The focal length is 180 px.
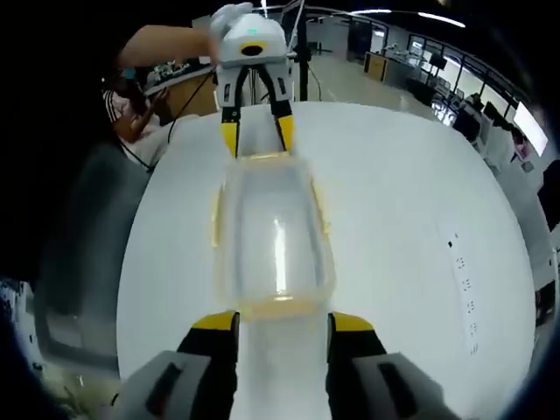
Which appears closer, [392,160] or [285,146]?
[285,146]

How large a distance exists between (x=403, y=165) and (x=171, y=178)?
1.642 feet

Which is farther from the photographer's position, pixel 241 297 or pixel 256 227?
pixel 256 227

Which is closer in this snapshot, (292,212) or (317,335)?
(317,335)

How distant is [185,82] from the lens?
1.124 meters

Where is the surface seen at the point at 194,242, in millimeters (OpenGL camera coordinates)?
(-128, -27, -254)

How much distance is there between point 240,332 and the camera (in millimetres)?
190

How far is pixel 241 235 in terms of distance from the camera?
0.256 meters

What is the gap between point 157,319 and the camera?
194 mm

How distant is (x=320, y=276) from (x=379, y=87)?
441.5 cm

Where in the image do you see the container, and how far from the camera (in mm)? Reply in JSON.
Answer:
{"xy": [271, 232], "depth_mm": 257}

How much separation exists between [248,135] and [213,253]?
28.3 cm

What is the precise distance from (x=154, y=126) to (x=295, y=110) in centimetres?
94.5

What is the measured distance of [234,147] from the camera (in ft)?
0.742

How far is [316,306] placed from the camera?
20.3cm

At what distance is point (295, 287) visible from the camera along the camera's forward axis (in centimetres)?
21.7

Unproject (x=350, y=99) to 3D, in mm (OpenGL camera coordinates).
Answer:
(1071, 1922, -2185)

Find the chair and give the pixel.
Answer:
[79, 254]

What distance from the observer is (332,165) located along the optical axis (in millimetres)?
319
